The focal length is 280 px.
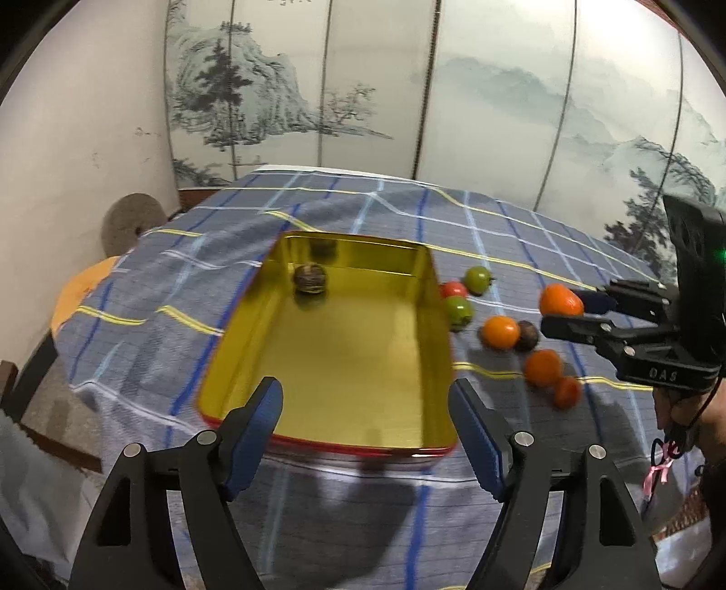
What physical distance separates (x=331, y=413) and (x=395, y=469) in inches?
2.69

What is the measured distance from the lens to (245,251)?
0.356 meters

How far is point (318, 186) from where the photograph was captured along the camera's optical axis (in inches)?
22.17

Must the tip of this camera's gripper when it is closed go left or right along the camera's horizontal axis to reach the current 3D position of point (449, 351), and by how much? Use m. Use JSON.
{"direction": "right", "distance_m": 0.066}

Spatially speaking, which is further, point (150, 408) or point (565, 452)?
point (150, 408)

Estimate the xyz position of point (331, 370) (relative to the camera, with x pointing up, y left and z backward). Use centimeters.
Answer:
(-5.6, 2.9, -24.0)

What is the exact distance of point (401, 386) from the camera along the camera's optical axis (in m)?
0.234

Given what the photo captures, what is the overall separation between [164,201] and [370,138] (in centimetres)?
133.3

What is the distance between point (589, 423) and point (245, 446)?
1.011 ft

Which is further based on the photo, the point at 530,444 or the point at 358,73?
the point at 358,73

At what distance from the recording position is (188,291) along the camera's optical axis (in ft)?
0.879

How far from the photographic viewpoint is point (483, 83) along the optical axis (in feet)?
2.094

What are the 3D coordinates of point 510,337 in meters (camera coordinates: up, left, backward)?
(-0.031, -0.148, -0.253)

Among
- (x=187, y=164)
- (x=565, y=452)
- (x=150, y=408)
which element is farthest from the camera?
(x=187, y=164)

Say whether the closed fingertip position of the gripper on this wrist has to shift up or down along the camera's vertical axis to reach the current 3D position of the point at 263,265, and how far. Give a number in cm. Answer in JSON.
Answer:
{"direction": "up", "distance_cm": 7.6}

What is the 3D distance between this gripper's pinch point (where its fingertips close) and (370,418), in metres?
0.097

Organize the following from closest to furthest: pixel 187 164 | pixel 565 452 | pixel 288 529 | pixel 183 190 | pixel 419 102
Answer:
pixel 565 452 → pixel 288 529 → pixel 419 102 → pixel 187 164 → pixel 183 190

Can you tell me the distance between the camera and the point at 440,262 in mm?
379

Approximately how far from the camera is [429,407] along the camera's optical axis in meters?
0.219

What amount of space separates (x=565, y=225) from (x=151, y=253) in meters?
0.953

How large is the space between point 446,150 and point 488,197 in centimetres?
35.9

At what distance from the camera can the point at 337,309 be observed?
0.297m

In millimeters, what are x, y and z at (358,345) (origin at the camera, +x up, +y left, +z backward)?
(-36, 5, -264)

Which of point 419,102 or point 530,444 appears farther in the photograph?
point 419,102

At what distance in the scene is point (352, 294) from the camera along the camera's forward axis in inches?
12.39

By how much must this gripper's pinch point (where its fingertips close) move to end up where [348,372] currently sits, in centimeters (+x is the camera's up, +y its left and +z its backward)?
(-2.3, 1.3, -11.0)

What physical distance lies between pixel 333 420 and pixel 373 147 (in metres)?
1.050
